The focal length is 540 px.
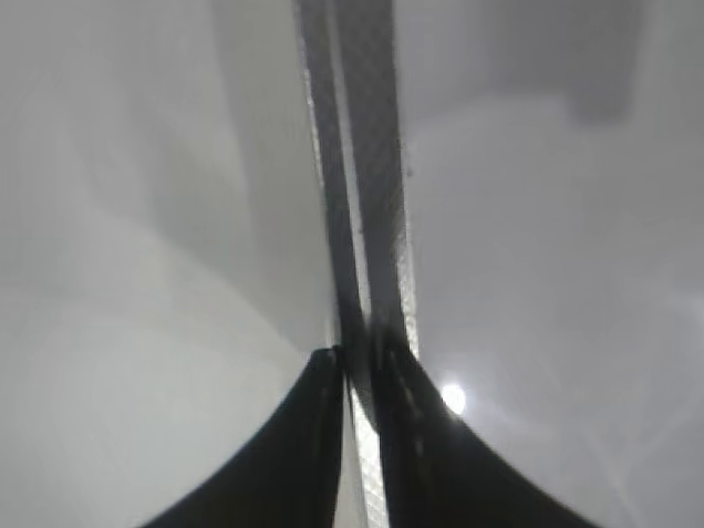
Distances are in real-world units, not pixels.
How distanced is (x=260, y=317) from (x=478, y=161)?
0.198 feet

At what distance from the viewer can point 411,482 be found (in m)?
0.074

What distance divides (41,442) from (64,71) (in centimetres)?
9.1

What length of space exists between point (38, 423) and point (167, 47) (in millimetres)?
96

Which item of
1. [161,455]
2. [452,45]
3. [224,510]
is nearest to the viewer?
[224,510]

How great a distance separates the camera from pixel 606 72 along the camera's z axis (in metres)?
0.105

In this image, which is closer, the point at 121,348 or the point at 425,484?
the point at 425,484

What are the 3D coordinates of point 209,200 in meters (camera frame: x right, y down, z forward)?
(-0.030, -0.013, 0.116)

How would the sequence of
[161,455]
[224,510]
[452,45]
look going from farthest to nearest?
[161,455] > [452,45] > [224,510]

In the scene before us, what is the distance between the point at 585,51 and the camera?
104 mm

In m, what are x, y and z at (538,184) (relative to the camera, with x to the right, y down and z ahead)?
(0.039, -0.017, 0.114)

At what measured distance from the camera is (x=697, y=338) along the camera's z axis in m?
0.131

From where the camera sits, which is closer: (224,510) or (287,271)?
(224,510)

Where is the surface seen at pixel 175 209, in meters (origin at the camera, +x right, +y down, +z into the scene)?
(-0.037, -0.011, 0.115)

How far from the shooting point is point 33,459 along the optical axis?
0.459ft

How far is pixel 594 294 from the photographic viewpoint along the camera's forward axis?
12.7cm

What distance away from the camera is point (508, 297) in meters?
0.123

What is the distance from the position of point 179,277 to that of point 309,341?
0.034m

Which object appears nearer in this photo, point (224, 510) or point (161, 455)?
point (224, 510)

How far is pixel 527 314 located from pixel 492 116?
46mm

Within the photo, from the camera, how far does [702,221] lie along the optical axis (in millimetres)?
120

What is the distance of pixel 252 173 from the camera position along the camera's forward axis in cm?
11.6

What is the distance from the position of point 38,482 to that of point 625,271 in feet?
0.503
